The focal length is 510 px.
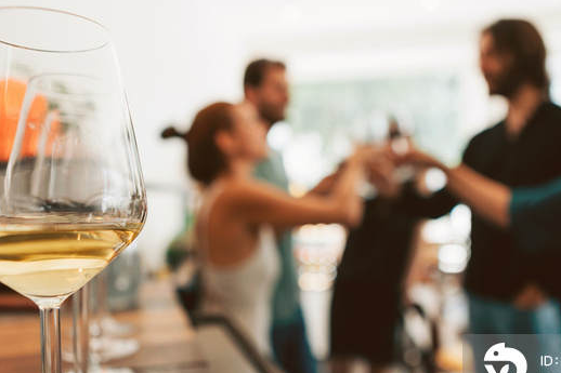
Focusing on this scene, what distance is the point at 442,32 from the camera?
5.63 metres

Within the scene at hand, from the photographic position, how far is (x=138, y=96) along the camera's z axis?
2.62 m

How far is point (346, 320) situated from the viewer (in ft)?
7.69

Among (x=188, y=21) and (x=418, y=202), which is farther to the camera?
(x=188, y=21)

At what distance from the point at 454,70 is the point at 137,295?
580 cm

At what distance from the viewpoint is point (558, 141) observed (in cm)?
169

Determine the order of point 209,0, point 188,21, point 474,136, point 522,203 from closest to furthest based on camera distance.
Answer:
point 522,203 → point 474,136 → point 188,21 → point 209,0

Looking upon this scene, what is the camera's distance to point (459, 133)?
20.6 ft

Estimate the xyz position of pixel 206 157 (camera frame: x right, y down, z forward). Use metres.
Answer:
(-0.25, -0.10, 1.72)

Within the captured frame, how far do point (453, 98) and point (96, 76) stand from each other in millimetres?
6427

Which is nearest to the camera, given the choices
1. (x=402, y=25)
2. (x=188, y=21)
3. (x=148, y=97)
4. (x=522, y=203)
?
(x=522, y=203)

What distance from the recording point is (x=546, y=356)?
1.48 metres

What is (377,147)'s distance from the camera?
1948 millimetres

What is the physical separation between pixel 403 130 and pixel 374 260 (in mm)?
644

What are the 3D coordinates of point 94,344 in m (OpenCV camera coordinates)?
(-0.29, 0.24, 0.79)

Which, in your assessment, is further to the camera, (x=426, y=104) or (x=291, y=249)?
(x=426, y=104)

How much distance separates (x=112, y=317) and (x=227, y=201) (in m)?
0.63

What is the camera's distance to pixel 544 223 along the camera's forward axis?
143 cm

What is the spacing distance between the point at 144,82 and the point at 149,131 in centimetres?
28

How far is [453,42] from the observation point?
563 cm

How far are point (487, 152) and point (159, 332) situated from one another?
1.46 metres

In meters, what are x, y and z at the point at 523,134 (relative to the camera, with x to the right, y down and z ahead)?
(0.84, -0.18, 1.77)

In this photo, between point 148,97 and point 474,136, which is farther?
point 148,97
